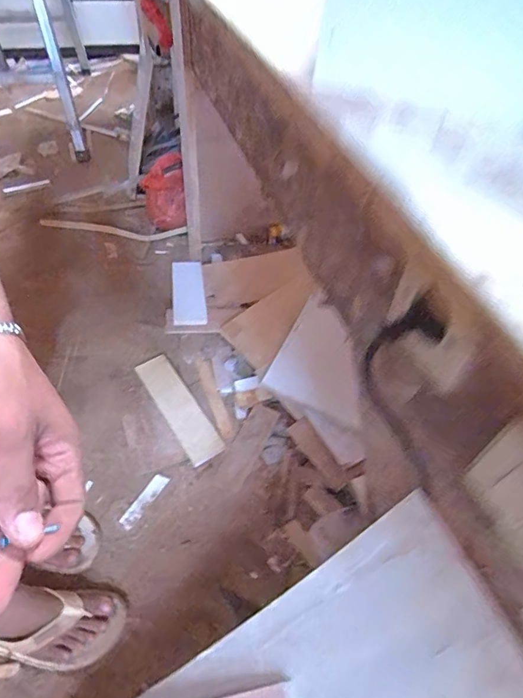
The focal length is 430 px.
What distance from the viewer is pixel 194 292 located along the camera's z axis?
1.102 meters

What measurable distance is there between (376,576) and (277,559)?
448 mm

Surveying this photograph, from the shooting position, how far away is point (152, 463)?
0.954 m

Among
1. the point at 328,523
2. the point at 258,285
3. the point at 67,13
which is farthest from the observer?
the point at 67,13

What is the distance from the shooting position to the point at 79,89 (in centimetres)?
211.6

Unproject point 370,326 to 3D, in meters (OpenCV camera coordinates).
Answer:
(0.102, -0.022, 0.405)

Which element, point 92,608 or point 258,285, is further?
point 258,285

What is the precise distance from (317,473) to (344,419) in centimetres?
12.4

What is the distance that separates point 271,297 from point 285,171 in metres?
0.699

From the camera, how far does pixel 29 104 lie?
2.013 meters

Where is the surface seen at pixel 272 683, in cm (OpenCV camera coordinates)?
(1.0, 33.8, 44.5)

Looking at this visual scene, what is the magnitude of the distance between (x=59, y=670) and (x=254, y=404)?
57.3 cm

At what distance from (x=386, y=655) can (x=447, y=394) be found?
0.816 feet

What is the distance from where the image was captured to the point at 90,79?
2.111 meters

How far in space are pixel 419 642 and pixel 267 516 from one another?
528mm

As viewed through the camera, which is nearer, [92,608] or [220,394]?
[92,608]

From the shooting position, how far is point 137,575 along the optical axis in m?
0.806

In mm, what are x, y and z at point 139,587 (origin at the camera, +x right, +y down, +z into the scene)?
(-222, 433, 789)

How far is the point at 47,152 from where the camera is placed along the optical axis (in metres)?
1.674

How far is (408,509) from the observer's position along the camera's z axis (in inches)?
15.83

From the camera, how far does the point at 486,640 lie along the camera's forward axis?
12.62 inches

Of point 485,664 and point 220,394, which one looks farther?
point 220,394

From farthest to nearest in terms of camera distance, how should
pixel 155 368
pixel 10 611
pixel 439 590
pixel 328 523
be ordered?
1. pixel 155 368
2. pixel 328 523
3. pixel 10 611
4. pixel 439 590
